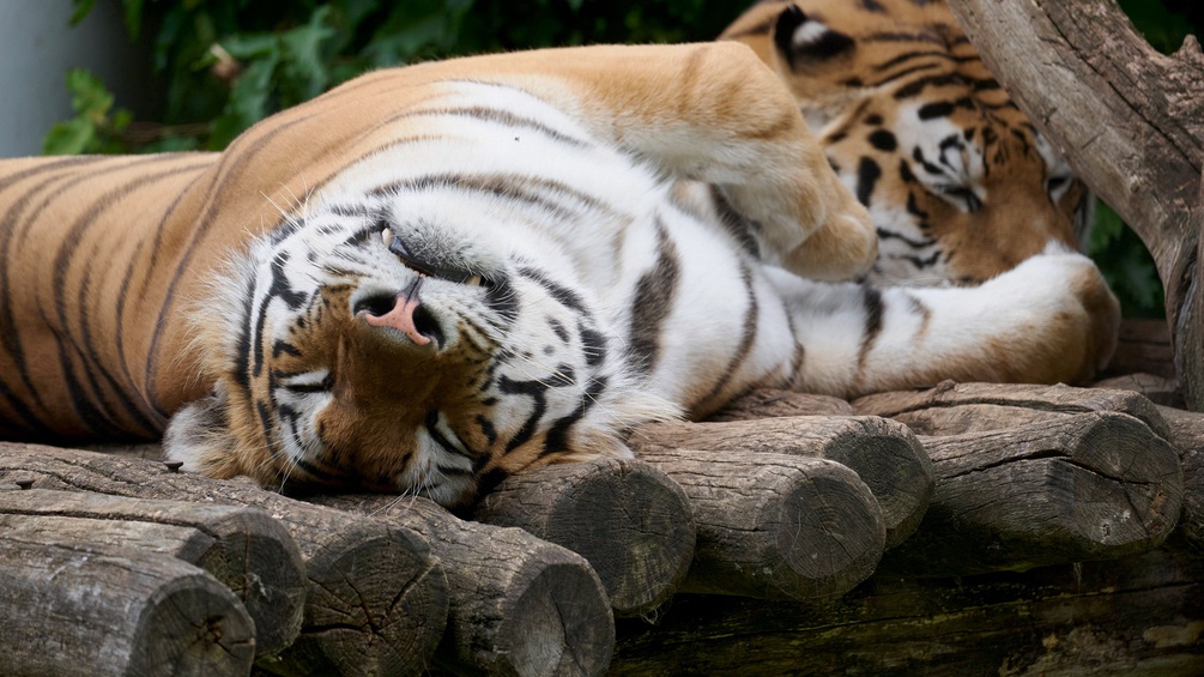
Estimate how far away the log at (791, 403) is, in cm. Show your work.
Edges: (710, 417), (855, 411)
True span ≈ 12.5 cm
Apparent span = √((855 - 710)² + (417 - 411)²) = 145 px
Focal length ≈ 10950 px
Distance from the camera = focal length × true span / apparent span = 10950 × 12.5 / 145 = 944.0 cm
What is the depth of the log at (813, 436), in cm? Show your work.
Edges: (636, 428), (913, 532)
True span ≈ 24.4 cm
Apparent span = √((913 - 636)² + (532 - 428)²) = 296 px
Distance from the camera = focal length × true span / apparent span = 10950 × 24.4 / 296 = 902.6 cm
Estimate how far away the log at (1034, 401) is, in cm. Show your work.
Edges: (856, 399), (1168, 425)
True span ≈ 26.3 cm
Apparent span = √((1168 - 856)² + (425 - 399)²) = 313 px
Distance from the camera = focal length × true span / apparent span = 10950 × 26.3 / 313 = 920.1 cm
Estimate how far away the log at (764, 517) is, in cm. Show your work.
Edges: (642, 457), (883, 550)
True span ≈ 21.1 cm
Apparent span = √((883 - 642)² + (550 - 457)²) = 258 px
Distance from the camera = focal length × true span / apparent span = 10950 × 21.1 / 258 = 895.5 cm
